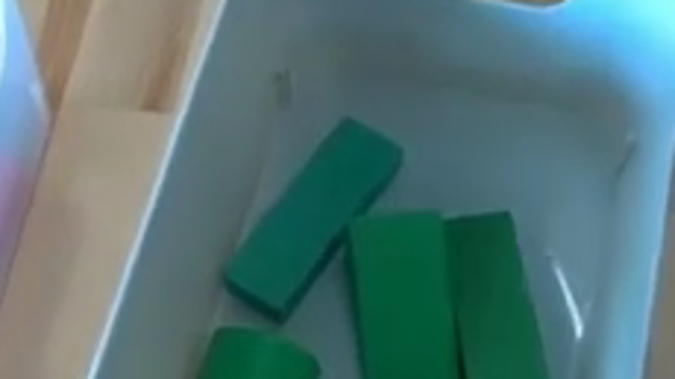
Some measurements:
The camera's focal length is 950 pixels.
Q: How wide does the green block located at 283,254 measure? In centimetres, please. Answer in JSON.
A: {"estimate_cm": 2.5}
